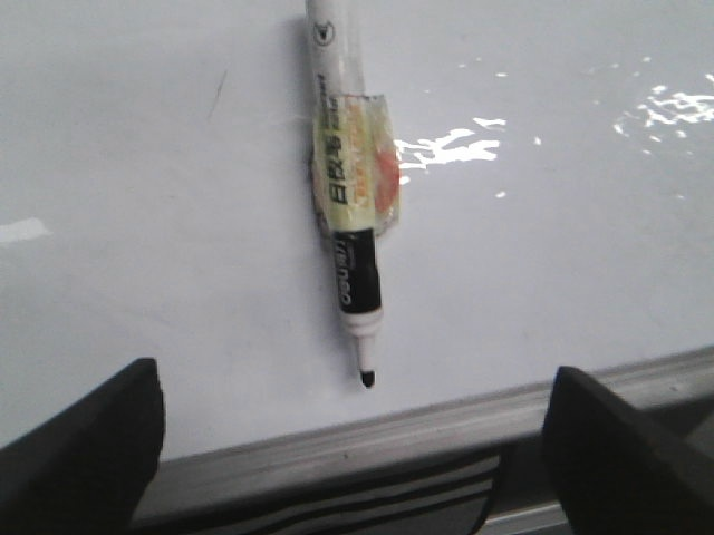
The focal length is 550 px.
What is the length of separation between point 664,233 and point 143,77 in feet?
0.652

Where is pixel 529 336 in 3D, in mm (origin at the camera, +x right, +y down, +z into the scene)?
(67, 35, 216)

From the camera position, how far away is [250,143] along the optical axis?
7.38 inches

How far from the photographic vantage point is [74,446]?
0.263ft

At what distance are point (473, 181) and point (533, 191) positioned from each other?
0.94 inches

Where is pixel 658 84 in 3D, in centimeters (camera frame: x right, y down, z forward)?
(11.1, -6.0, 20.5)

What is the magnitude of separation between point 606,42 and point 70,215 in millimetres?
195

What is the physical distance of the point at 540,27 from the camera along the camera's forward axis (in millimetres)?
195

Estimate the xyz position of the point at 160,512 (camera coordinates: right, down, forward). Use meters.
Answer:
(-0.071, 0.096, 0.200)

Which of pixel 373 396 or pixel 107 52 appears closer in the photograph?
pixel 107 52

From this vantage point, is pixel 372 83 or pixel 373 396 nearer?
pixel 372 83

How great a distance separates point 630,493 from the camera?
0.273 ft

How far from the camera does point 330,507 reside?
36.5 centimetres

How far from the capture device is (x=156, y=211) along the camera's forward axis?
0.613 ft

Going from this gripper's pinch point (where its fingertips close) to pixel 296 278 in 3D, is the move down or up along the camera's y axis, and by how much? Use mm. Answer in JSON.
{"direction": "up", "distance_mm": 21}

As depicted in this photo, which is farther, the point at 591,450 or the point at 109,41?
the point at 109,41

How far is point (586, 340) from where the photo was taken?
219 mm

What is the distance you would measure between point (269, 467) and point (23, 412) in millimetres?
87

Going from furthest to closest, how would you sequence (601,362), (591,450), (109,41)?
(601,362)
(109,41)
(591,450)

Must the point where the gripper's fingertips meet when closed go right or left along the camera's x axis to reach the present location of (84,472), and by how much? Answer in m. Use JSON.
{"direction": "left", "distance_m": 0.040}

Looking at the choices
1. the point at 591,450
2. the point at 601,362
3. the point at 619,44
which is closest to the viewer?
the point at 591,450

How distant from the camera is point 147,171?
0.184 meters

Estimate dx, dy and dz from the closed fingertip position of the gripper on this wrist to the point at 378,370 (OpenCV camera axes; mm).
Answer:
(8, 15, 93)

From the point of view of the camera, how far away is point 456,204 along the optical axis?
0.662 feet

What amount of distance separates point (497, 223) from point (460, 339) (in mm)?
47

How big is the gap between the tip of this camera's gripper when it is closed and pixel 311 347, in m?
0.089
